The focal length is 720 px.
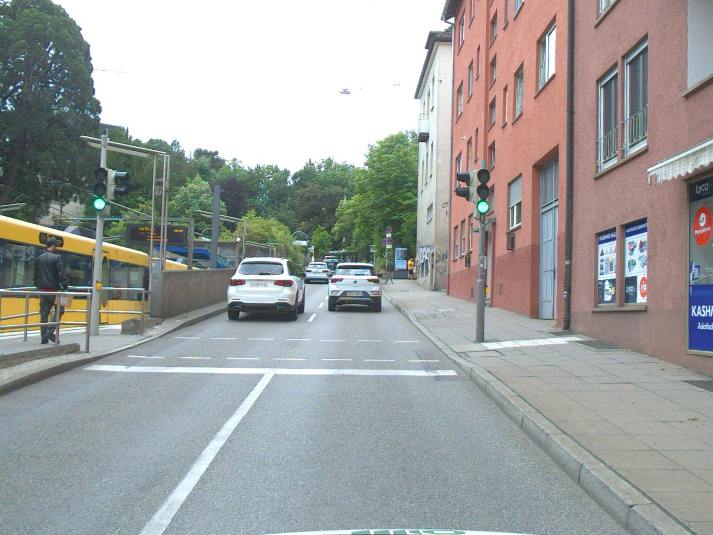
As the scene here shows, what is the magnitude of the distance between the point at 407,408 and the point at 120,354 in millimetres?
6041

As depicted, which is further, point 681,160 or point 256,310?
point 256,310

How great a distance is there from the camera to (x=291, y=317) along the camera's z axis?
18929mm

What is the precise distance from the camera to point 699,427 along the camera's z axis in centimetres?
611

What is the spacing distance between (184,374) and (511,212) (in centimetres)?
1313

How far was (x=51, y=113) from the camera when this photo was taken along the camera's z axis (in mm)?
54164

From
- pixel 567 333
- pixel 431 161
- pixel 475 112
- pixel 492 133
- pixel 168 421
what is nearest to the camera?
pixel 168 421

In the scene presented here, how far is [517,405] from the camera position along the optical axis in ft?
23.6

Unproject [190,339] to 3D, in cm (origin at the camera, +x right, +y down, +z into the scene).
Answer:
(-329, 137, 1434)

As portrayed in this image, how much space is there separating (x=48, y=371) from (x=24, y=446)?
3.51 m

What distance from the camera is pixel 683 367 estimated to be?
30.7ft

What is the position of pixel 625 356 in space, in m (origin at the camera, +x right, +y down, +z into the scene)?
(3.92, 1.23, 10.41)

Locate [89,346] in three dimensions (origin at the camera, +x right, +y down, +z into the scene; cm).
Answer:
(-459, 129, 1249)

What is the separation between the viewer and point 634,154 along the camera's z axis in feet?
37.7

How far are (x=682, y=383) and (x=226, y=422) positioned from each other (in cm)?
519

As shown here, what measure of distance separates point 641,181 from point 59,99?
55286 mm

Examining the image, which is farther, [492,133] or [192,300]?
[492,133]

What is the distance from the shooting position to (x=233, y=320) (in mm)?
18738

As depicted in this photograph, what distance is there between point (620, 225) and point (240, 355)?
6700 mm

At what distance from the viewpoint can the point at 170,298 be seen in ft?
56.7

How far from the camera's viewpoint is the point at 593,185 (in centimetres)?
1344

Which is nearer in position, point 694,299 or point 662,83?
point 694,299

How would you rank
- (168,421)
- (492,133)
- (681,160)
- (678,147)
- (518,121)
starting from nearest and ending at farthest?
(168,421) → (681,160) → (678,147) → (518,121) → (492,133)
